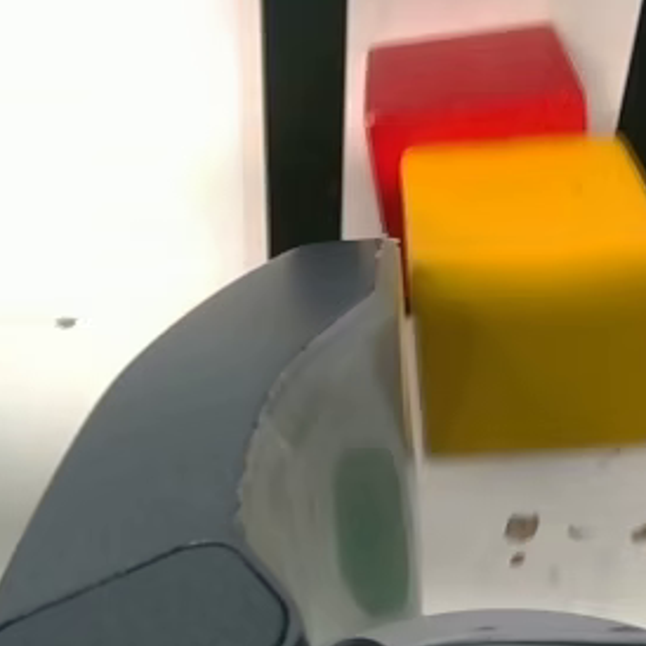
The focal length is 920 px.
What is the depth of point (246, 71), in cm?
20.0
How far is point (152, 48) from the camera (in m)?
0.20
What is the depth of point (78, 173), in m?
0.21
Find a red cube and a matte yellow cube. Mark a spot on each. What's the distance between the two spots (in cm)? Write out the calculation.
Red cube: at (484, 86), depth ≈ 17.2 cm
Matte yellow cube: at (543, 246), depth ≈ 13.7 cm
Gap across the image ≈ 3.4 cm
Depth gap = 17.2 - 13.7 = 3.5 cm
Distance = sqrt(gap across the image^2 + depth gap^2) = sqrt(3.4^2 + 3.5^2) = 4.9 cm
